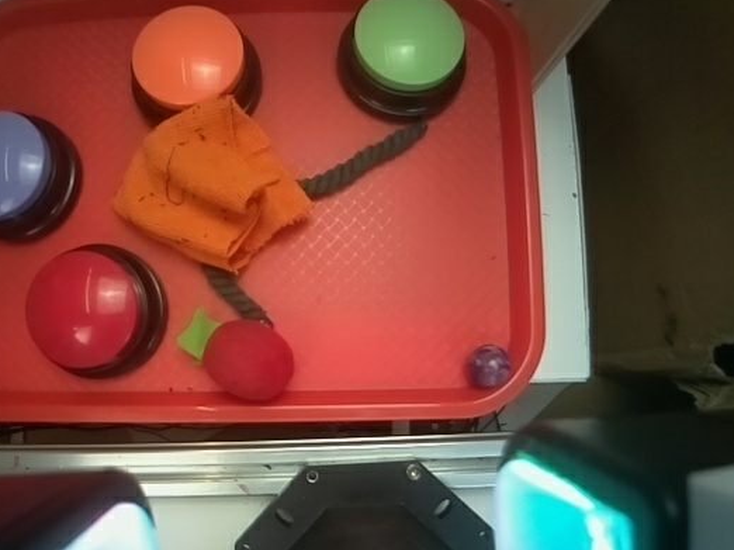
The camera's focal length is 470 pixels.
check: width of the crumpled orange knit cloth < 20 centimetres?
Yes.
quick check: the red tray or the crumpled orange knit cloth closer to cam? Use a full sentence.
Out of the red tray and the crumpled orange knit cloth, closest to the camera is the crumpled orange knit cloth.
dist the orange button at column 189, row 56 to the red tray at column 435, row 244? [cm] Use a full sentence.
From the orange button to the red tray it is 19.5 centimetres.
